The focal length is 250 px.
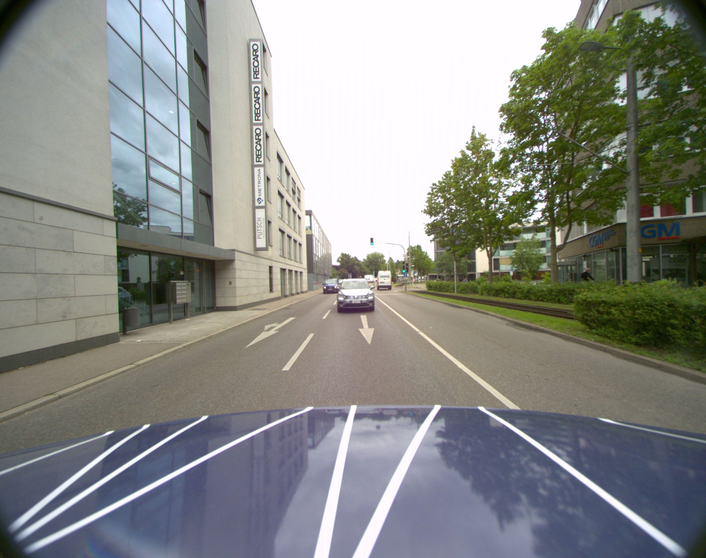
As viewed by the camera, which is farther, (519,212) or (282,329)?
(519,212)

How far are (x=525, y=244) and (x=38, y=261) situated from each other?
49418mm

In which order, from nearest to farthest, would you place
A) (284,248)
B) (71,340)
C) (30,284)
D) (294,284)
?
(30,284) < (71,340) < (284,248) < (294,284)

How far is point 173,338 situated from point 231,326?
2.13m

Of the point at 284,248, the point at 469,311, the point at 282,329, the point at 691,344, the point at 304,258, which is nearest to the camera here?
the point at 691,344

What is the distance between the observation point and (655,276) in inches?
559

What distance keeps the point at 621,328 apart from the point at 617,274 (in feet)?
45.7

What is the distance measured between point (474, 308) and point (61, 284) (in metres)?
15.0

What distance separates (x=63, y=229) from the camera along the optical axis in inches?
213

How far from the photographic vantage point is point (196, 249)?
32.8 feet

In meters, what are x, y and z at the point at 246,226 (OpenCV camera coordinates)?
(-6.50, -3.33, 15.01)

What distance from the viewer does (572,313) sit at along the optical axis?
651 cm

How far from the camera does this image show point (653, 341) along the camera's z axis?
4.94 m

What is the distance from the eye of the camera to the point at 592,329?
6294 millimetres

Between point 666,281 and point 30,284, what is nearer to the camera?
point 30,284

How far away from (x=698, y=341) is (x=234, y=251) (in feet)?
50.4

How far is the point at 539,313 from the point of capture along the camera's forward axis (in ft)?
38.1

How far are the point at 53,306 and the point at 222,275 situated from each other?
26.7 ft

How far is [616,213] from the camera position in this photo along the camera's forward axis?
12.6 meters

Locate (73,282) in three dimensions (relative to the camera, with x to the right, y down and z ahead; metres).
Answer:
(-6.31, 0.02, 5.57)

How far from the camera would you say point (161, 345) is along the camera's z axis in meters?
6.78

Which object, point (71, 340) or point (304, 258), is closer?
point (71, 340)

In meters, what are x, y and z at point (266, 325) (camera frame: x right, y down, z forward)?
(-3.53, 1.77, 9.92)
